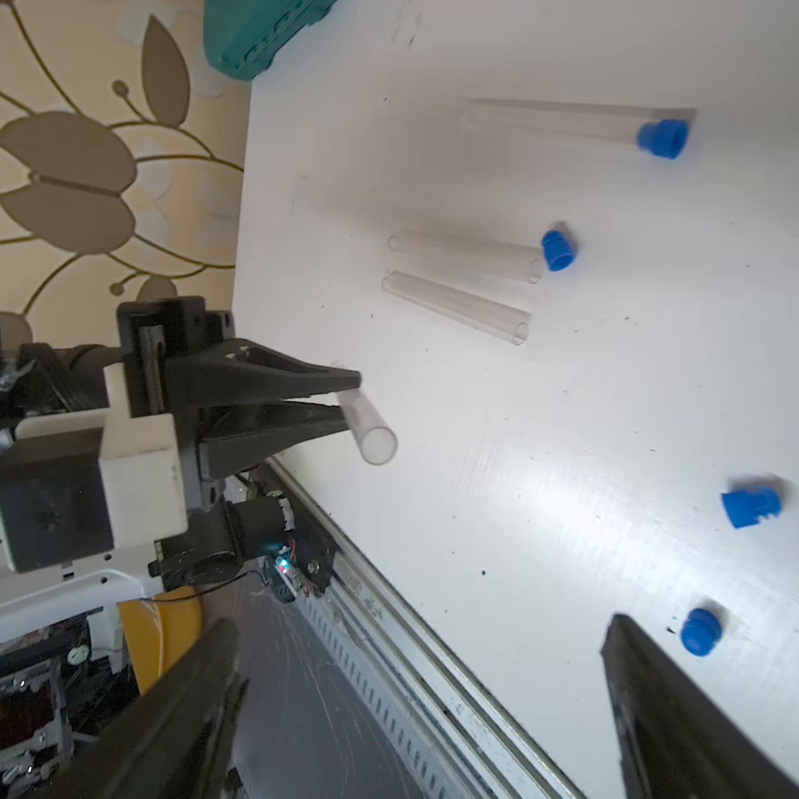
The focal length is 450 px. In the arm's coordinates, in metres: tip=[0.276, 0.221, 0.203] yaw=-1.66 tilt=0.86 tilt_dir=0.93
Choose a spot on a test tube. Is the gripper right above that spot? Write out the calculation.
Test tube: pixel (501, 320)
Going straight down, the gripper lands at: (681, 482)
Offset right in the image ≈ -0.112 m
Offset up in the image ≈ 0.085 m
Image right, in the arm's axes = (cos(yaw), sin(yaw)) = (cos(-1.66), sin(-1.66)) = (-0.089, -0.996)
Image up, in the arm's axes = (-sin(yaw), cos(yaw)) = (0.996, -0.089)
Move = offset right · image right + offset up · image up = -0.112 · (-0.089, -0.996) + 0.085 · (0.996, -0.089) = (0.095, 0.104) m
Target = tip + move = (0.276, 0.221) + (0.095, 0.104) = (0.371, 0.325) m
Distance to move = √(0.095² + 0.104²) = 0.141 m
Lined up (within 0.02 m)? 0.141 ≥ 0.02, so no
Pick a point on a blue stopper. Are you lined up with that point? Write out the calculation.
Blue stopper: pixel (661, 137)
Going straight down, the gripper lands at: (681, 482)
Offset right in the image ≈ -0.012 m
Offset up in the image ≈ 0.165 m
Image right, in the arm's axes = (cos(yaw), sin(yaw)) = (cos(-1.66), sin(-1.66)) = (-0.089, -0.996)
Image up, in the arm's axes = (-sin(yaw), cos(yaw)) = (0.996, -0.089)
Move = offset right · image right + offset up · image up = -0.012 · (-0.089, -0.996) + 0.165 · (0.996, -0.089) = (0.165, -0.003) m
Target = tip + move = (0.276, 0.221) + (0.165, -0.003) = (0.441, 0.218) m
Distance to move = √(0.165² + (-0.003)²) = 0.165 m
Lined up (within 0.02 m)? 0.165 ≥ 0.02, so no
